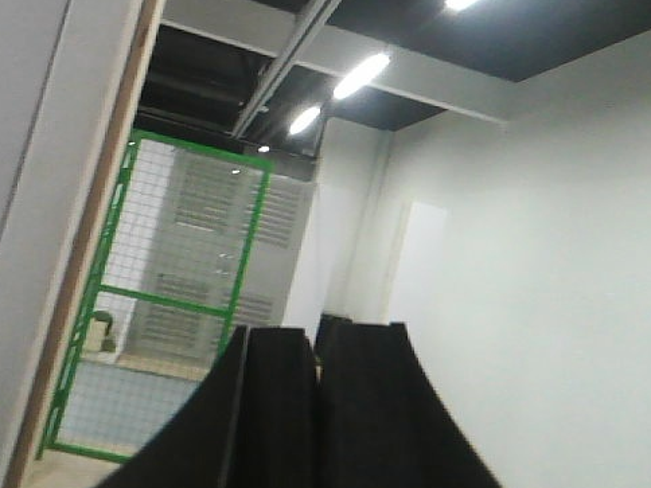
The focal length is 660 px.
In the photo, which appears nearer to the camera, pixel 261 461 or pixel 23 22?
pixel 261 461

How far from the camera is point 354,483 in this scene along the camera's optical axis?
0.265 ft

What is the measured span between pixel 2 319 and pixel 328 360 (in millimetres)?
420

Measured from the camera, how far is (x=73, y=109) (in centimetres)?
46.5

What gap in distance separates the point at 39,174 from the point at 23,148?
0.072 feet

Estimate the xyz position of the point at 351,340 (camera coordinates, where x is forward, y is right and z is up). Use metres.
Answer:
(0.105, 0.004, -0.015)

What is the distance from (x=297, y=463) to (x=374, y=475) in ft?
0.03

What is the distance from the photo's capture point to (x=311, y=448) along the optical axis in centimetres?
8.7

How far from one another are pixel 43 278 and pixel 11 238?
35 millimetres

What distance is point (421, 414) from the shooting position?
0.09 metres

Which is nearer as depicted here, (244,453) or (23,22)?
(244,453)

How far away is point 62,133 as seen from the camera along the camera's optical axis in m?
0.46

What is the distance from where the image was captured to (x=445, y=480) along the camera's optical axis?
0.08 m

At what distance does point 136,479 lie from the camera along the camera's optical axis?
0.08m

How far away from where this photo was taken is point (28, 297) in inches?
18.21

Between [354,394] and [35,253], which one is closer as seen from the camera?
[354,394]

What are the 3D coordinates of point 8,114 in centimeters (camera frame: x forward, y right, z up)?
(46.0, -22.0, 9.0)
